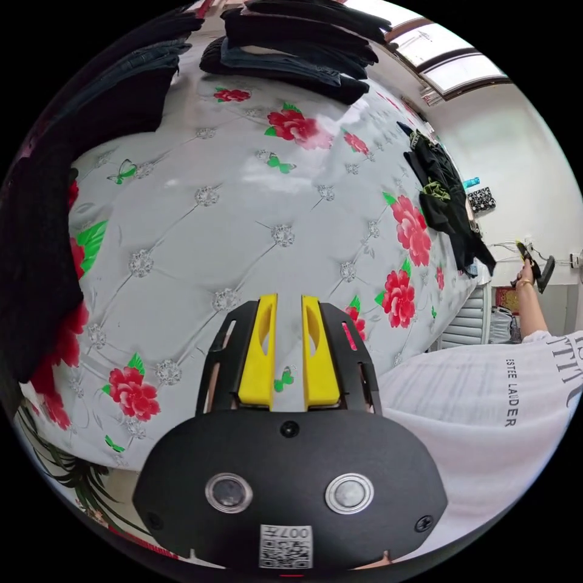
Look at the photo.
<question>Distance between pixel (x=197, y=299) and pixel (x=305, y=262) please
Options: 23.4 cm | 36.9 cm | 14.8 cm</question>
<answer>14.8 cm</answer>
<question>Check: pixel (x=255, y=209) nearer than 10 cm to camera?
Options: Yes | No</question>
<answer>No</answer>
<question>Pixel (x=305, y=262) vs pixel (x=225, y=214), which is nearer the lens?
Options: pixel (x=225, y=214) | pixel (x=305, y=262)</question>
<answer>pixel (x=225, y=214)</answer>
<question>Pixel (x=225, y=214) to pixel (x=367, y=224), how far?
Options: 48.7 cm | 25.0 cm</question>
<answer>25.0 cm</answer>
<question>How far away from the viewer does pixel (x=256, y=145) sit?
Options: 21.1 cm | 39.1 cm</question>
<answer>21.1 cm</answer>
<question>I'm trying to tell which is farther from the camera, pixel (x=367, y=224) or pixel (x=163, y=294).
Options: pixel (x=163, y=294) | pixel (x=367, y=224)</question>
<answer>pixel (x=367, y=224)</answer>
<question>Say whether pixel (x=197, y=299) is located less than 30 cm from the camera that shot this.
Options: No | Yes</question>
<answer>Yes</answer>
